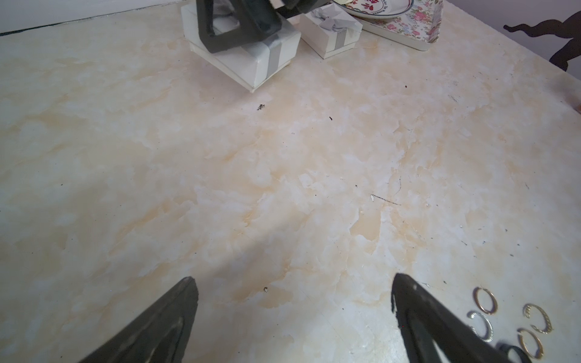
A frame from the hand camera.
Question: Say how the jaws should travel, in their own frame, to arrive at the box at (x=329, y=29).
Answer: Right 5.8 centimetres, up 13.2 centimetres, forward 31.6 centimetres.

